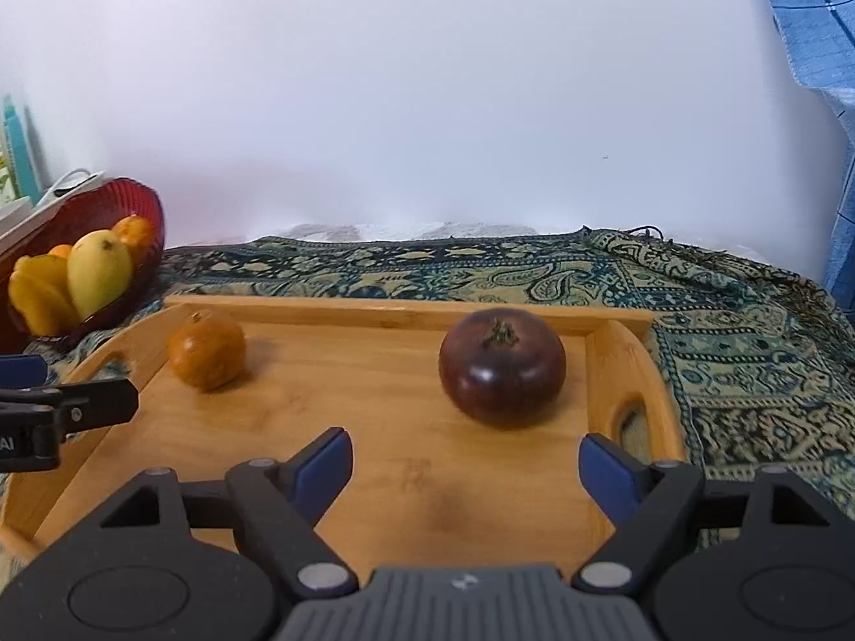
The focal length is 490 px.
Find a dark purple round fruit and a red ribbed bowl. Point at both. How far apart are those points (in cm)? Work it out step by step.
Dark purple round fruit: pixel (502, 366), depth ≈ 22.7 cm
Red ribbed bowl: pixel (148, 212), depth ≈ 43.4 cm
Offset across the image ≈ 38.5 cm
Depth offset = 43.4 − 22.7 = 20.7 cm
Total distance = √(offset across the image² + depth offset²) = √(38.5² + 20.7²) = 43.7 cm
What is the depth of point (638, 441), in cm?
23.2
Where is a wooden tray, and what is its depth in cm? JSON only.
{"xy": [408, 491], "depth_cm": 21.5}
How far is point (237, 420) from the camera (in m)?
0.259
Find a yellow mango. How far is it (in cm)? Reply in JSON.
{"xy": [99, 270], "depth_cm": 34.7}
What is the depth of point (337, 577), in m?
0.057
